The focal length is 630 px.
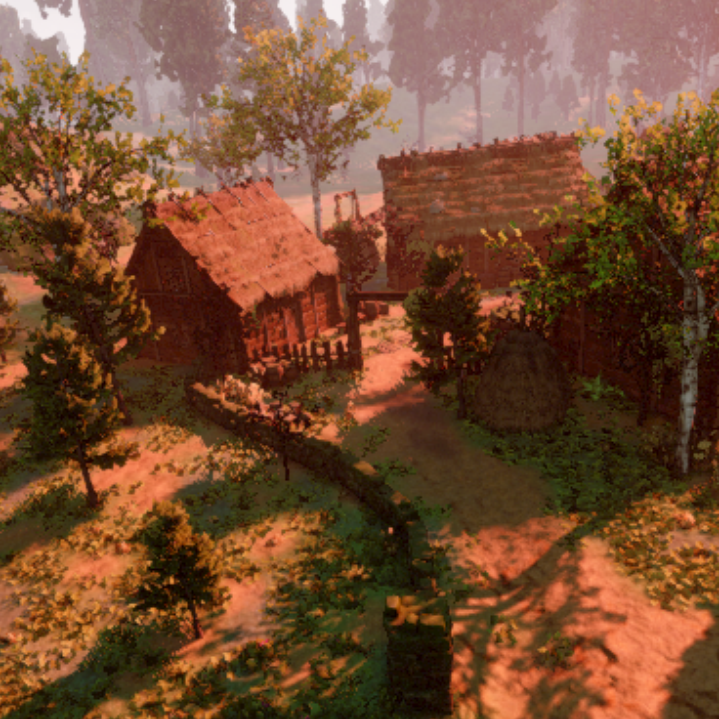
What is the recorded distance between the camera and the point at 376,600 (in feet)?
48.1

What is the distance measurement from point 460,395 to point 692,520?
28.1 feet

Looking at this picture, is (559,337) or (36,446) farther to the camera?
(559,337)

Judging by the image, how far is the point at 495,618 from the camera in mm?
14230

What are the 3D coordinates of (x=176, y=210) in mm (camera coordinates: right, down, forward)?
(-8640, -6958, 29347)

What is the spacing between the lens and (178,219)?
95.8ft

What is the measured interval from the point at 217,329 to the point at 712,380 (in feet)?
62.5

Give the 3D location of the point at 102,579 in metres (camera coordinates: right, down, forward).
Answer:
(-7.01, 5.99, 16.32)

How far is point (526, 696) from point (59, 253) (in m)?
21.1

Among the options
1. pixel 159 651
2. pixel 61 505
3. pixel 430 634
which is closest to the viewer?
pixel 430 634

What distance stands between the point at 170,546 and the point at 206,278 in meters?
17.0

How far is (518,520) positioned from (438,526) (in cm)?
228

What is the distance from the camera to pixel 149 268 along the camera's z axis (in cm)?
3099

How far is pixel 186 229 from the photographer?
94.6ft

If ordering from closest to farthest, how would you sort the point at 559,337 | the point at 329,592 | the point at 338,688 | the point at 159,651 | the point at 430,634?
1. the point at 430,634
2. the point at 338,688
3. the point at 159,651
4. the point at 329,592
5. the point at 559,337

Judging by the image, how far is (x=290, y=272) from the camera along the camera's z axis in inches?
1236

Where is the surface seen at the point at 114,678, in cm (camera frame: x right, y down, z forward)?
(-544, 707, 1317)

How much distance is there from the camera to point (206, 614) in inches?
582

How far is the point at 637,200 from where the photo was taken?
16.9 m

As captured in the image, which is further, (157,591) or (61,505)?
(61,505)

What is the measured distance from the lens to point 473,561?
16034mm

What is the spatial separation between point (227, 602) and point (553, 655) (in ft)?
24.9

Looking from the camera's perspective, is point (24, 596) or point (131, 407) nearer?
point (24, 596)
